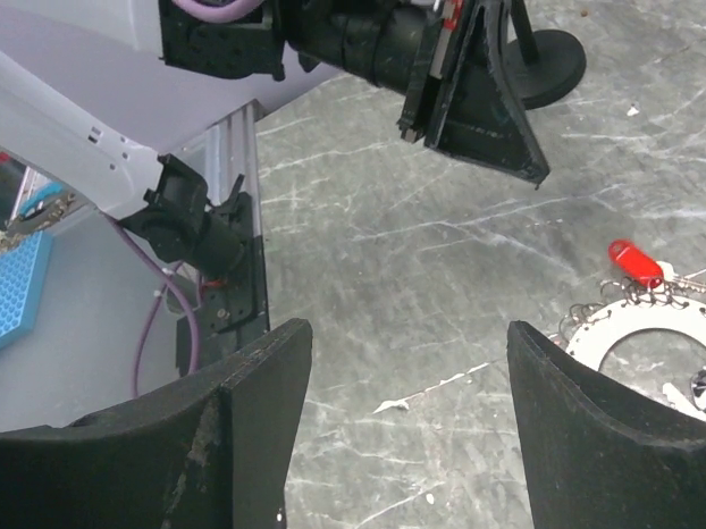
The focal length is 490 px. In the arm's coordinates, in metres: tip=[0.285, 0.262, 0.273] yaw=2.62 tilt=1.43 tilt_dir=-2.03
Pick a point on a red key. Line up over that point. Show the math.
Red key: pixel (628, 258)
Where the gripper would land: (558, 471)
Gap right in the image ≈ 0.079 m
Gap up in the image ≈ 0.154 m
Image right, in the arm's axes = (cos(yaw), sin(yaw)) = (cos(2.62), sin(2.62)) = (-0.867, 0.498)
Image up, in the arm's axes = (-sin(yaw), cos(yaw)) = (-0.498, -0.867)
Move = gap right * image right + gap up * image up = 0.079 * (-0.867, 0.498) + 0.154 * (-0.498, -0.867) = (-0.145, -0.094) m
New position = tip + move = (0.285, 0.262) + (-0.145, -0.094) = (0.140, 0.168) m
Distance to move = sqrt((-0.145)^2 + (-0.094)^2) = 0.173 m
Lined up to begin with (within 0.02 m)? 0.173 >= 0.02, so no
